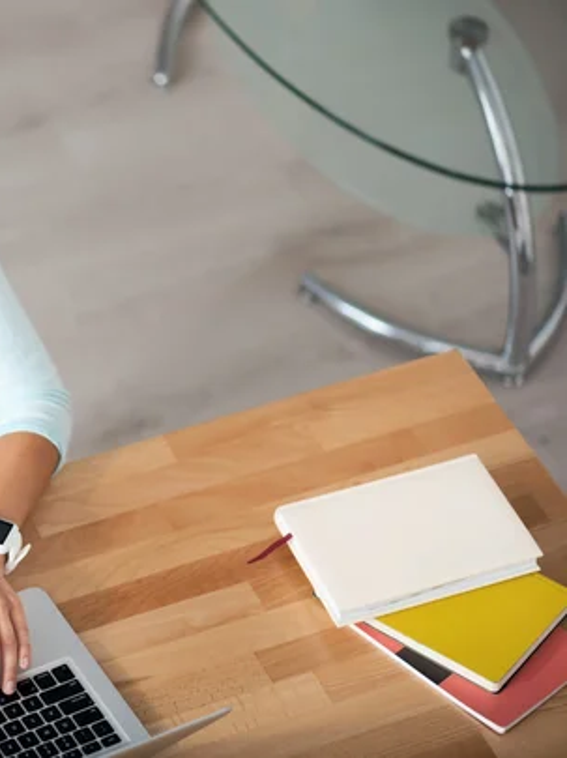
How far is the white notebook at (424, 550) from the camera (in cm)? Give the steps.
Edges: (301, 569), (513, 508)
Actual span ≈ 21.8 cm
Apparent span = √((513 − 301)² + (569 − 508)²) = 221 px
Focal length ≈ 2760 px
Depth = focal length × actual span ÷ apparent span = 2760 × 21.8 ÷ 221 = 272.3 cm
